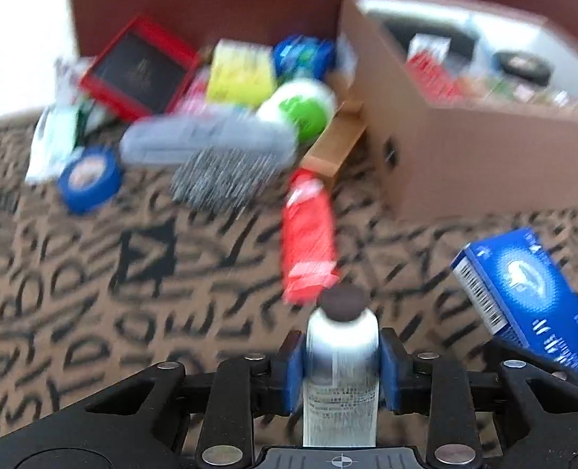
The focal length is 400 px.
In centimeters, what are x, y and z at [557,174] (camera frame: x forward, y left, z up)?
(28.7, -23.3, 5.5)

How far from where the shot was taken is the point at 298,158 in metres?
0.359

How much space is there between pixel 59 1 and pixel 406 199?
473 millimetres

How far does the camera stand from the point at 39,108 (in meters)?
0.467

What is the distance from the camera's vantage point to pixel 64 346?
0.228 meters

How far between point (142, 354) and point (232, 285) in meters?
0.078

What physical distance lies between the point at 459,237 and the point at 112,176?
0.296m

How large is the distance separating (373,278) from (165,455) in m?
0.229

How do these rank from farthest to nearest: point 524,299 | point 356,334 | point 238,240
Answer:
point 238,240 → point 524,299 → point 356,334

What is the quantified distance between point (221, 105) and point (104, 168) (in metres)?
0.130

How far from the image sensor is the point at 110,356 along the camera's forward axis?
0.227m

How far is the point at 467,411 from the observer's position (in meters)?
0.069

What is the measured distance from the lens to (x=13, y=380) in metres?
0.207

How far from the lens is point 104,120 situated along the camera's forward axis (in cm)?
37.4

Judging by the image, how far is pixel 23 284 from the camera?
258 mm

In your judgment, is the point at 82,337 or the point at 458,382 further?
the point at 82,337

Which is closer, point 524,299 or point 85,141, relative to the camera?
point 524,299

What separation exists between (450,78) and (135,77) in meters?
0.316

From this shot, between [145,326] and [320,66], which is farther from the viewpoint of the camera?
[320,66]

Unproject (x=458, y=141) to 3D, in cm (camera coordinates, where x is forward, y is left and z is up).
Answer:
(24.9, -11.5, 6.5)

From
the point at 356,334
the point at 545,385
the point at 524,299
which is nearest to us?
the point at 545,385

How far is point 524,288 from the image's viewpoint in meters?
0.173

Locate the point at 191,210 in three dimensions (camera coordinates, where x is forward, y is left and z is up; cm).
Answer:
(31.2, 7.9, 1.9)
